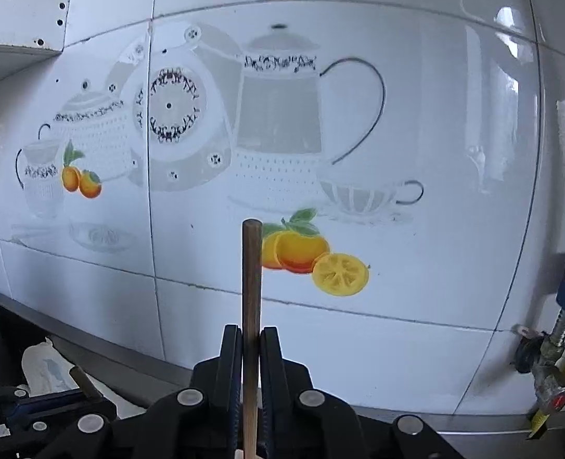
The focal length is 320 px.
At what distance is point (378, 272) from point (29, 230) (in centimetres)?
42.7

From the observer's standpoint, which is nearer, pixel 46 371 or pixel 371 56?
pixel 371 56

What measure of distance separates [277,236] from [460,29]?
0.229m

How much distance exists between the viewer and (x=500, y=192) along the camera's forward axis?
20.9cm

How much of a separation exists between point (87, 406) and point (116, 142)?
236 mm

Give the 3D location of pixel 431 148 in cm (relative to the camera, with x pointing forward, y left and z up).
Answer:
(21.4, -11.1, 6.1)

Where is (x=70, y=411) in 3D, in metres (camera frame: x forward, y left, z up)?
(0.111, 0.101, -0.088)

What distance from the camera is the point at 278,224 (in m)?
0.256

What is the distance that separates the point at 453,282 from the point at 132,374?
1.138 feet

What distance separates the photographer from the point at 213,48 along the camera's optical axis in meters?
0.227

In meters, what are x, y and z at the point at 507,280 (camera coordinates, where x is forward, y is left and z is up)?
(0.223, -0.196, -0.039)

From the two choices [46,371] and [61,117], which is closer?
[61,117]

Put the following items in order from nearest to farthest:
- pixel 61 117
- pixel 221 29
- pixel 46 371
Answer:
pixel 221 29 < pixel 61 117 < pixel 46 371

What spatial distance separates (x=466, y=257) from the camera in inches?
8.98

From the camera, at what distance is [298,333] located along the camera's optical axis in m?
0.280

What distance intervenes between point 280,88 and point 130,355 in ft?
1.081

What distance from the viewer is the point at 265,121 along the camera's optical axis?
0.774 ft

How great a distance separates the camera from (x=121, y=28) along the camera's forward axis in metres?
0.234

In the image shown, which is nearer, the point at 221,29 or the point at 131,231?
the point at 221,29

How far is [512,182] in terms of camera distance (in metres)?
0.204

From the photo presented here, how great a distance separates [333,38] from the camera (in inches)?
8.16

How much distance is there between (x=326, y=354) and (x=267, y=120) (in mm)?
210

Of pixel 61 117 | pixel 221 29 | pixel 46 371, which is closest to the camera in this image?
pixel 221 29
